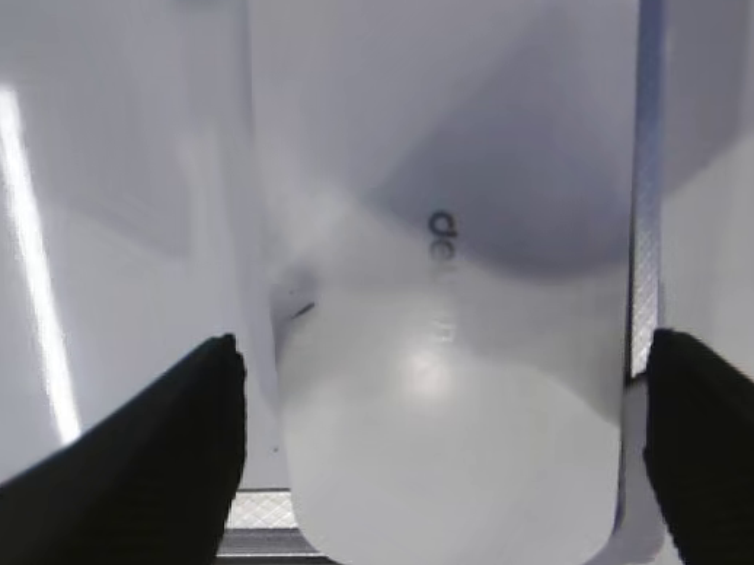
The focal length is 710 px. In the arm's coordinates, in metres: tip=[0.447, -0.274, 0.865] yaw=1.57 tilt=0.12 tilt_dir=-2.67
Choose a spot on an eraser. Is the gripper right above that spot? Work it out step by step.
Eraser: at (446, 226)
Where the gripper would land: (442, 373)
Gap right in the image ≈ 0.000 m
Gap up in the image ≈ 0.027 m
Image right, in the arm's axes = (cos(yaw), sin(yaw)) = (cos(1.57), sin(1.57)) = (0.001, 1.000)
Image up, in the arm's axes = (-sin(yaw), cos(yaw)) = (-1.000, 0.001)
Move = gap right × image right + gap up × image up = 0.000 × (0.001, 1.000) + 0.027 × (-1.000, 0.001) = (-0.027, 0.000) m
Goal = tip + move = (0.447, -0.274) + (-0.027, 0.000) = (0.420, -0.274) m
Length of the move = √((-0.027)² + 0.000²) = 0.027 m
Lined up (within 0.02 m)? 0.027 ≥ 0.02, so no
